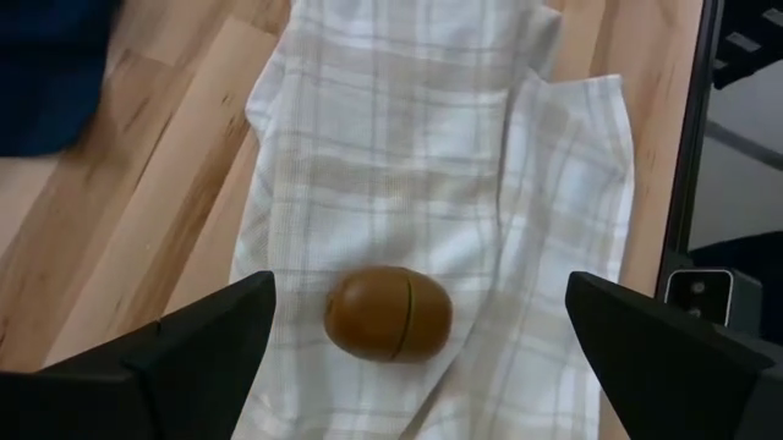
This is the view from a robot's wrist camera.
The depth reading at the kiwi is 18.6 centimeters.
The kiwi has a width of 6.4 centimeters.
